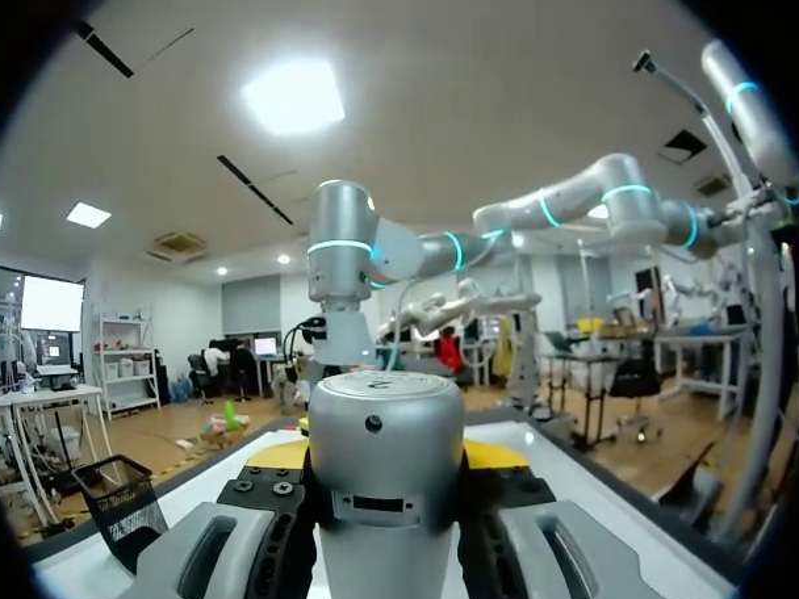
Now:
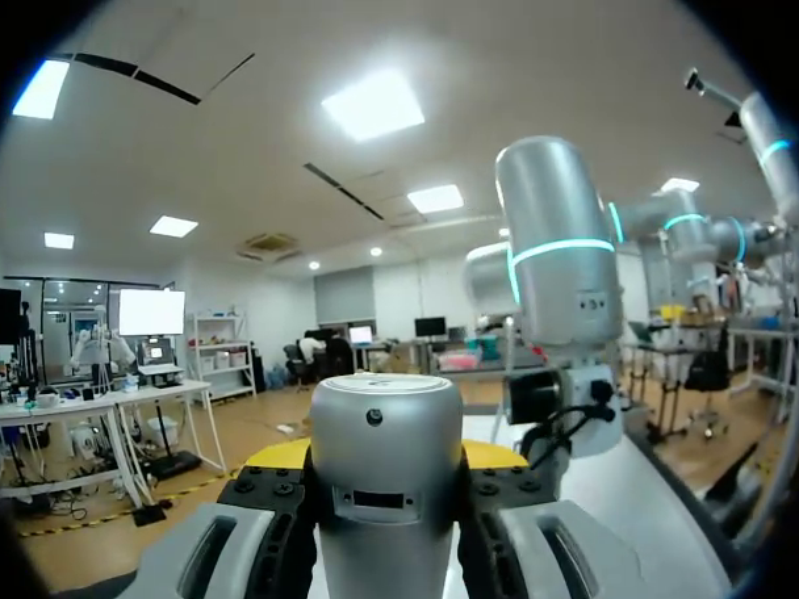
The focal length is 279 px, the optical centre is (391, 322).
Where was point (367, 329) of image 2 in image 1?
[272, 340]
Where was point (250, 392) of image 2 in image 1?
[154, 403]
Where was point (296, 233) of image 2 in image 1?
[206, 233]
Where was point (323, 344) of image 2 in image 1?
[228, 355]
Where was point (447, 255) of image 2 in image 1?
hidden
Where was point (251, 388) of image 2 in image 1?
[155, 399]
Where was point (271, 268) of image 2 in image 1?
[179, 271]
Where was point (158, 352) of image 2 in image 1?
[55, 351]
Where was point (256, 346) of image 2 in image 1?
[161, 354]
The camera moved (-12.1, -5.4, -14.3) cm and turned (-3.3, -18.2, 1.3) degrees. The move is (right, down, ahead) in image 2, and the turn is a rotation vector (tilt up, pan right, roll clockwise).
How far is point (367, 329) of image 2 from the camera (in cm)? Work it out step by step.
In image 1: (272, 340)
Lens distortion: too large to triangulate
Depth by eye ≈ 527.1 cm
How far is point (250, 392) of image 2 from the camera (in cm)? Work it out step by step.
In image 1: (154, 403)
Lens distortion: too large to triangulate
Depth by eye ≈ 463.2 cm
